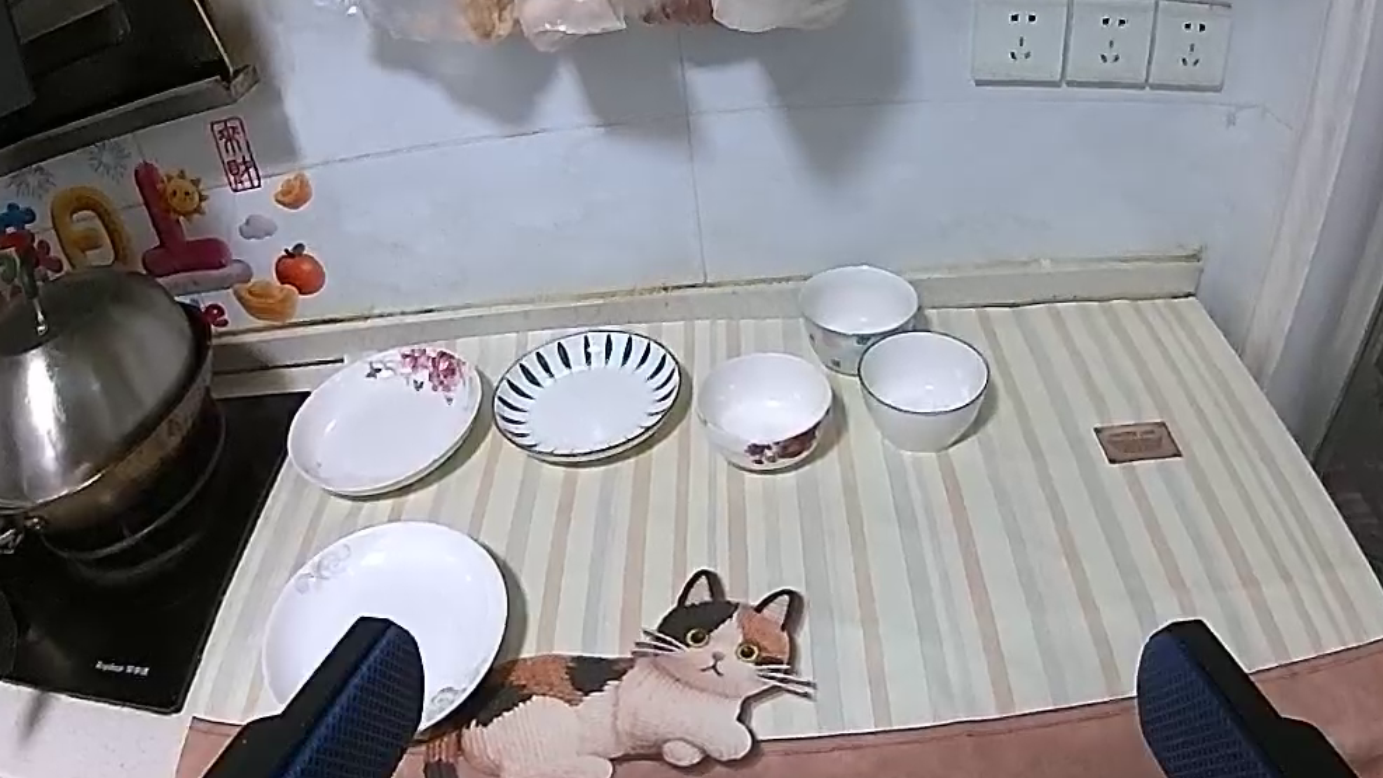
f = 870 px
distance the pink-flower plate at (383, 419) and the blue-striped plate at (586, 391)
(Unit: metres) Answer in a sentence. Measured in 3D, the distance from the pink-flower plate at (383, 419) to the blue-striped plate at (586, 391) is 0.216 metres.
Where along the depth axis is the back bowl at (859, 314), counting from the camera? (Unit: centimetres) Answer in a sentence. The distance between the lens and the back bowl at (859, 314) is 83.5 centimetres.
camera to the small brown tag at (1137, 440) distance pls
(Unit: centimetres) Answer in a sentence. The distance from the camera to the small brown tag at (1137, 440) is 74.0 centimetres.
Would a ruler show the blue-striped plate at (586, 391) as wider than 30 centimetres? Nope.
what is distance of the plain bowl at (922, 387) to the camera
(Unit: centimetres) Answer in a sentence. The range from the camera to the plain bowl at (922, 387) is 76.6 centimetres.
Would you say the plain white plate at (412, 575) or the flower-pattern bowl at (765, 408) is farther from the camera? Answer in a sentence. Checking the plain white plate at (412, 575) against the flower-pattern bowl at (765, 408), the farther from the camera turns out to be the flower-pattern bowl.
